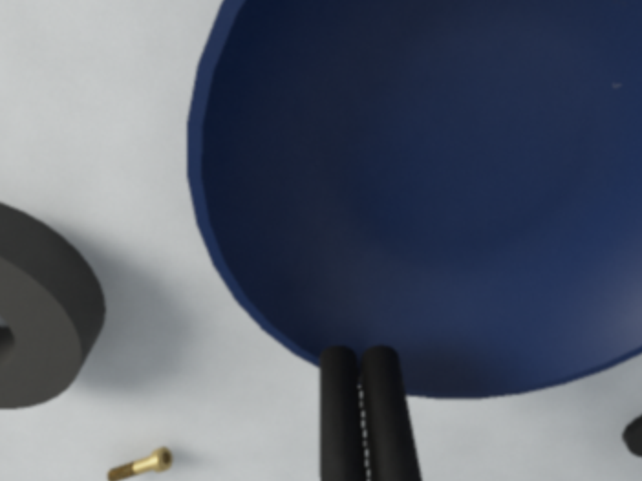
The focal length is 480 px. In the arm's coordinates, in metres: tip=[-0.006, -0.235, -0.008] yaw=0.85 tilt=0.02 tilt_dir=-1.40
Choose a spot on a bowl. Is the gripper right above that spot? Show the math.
Bowl: at (533, 86)
Where the gripper would land: (356, 347)
Offset right in the image: about 0.039 m
Offset up in the image: about 0.068 m
Image right, in the arm's axes = (cos(yaw), sin(yaw)) = (cos(0.85), sin(0.85)) = (0.660, 0.751)
Image up, in the arm's axes = (-sin(yaw), cos(yaw)) = (-0.751, 0.660)
Move = offset right * image right + offset up * image up = 0.039 * (0.660, 0.751) + 0.068 * (-0.751, 0.660) = (-0.025, 0.074) m
Goal = tip + move = (-0.006, -0.235) + (-0.025, 0.074) = (-0.031, -0.161) m
Distance to move = sqrt((-0.025)^2 + 0.074^2) = 0.078 m
Lined up (within 0.02 m)? 0.078 >= 0.02, so no
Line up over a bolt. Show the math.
Bolt: at (141, 465)
Where the gripper would land: (356, 347)
Offset right in the image: about -0.082 m
Offset up in the image: about -0.083 m
Image right, in the arm's axes = (cos(yaw), sin(yaw)) = (cos(0.85), sin(0.85)) = (0.660, 0.751)
Image up, in the arm's axes = (-sin(yaw), cos(yaw)) = (-0.751, 0.660)
Move = offset right * image right + offset up * image up = -0.082 * (0.660, 0.751) + (-0.083) * (-0.751, 0.660) = (0.008, -0.116) m
Goal = tip + move = (-0.006, -0.235) + (0.008, -0.116) = (0.002, -0.351) m
Distance to move = sqrt(0.008^2 + (-0.116)^2) = 0.116 m
Lined up before the move (within 0.02 m)? 0.116 >= 0.02, so no
